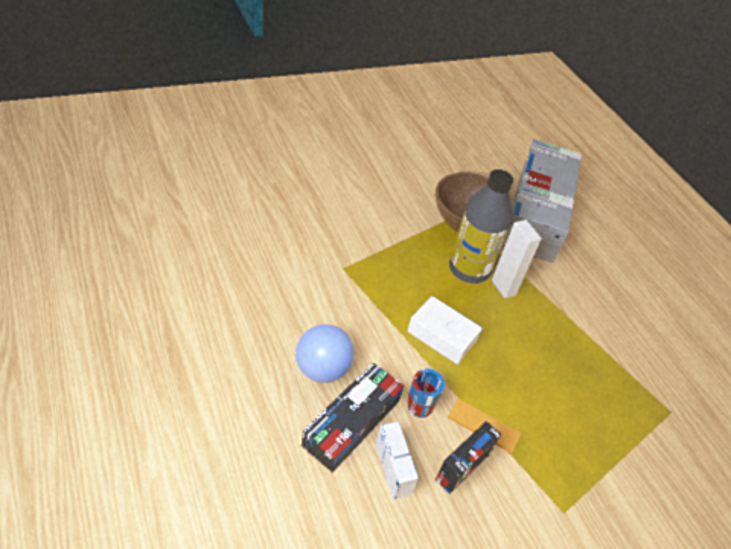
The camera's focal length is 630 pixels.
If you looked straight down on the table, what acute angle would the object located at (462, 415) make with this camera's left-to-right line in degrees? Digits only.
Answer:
31
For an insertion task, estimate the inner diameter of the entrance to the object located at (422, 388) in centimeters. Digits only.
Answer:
2.7
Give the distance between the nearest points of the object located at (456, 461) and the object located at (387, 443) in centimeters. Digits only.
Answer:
3.0
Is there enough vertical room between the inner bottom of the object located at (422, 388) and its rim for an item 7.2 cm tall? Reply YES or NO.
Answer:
NO
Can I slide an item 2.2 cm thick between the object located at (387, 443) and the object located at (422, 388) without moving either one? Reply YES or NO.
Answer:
YES
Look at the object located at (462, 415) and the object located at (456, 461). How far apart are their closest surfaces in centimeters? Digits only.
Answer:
0.8
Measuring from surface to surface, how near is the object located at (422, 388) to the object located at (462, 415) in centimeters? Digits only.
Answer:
1.7
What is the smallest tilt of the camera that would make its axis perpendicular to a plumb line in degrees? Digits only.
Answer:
48
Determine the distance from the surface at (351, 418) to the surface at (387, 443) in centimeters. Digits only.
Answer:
4.7
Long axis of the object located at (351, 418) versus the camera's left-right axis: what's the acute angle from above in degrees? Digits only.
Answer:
50
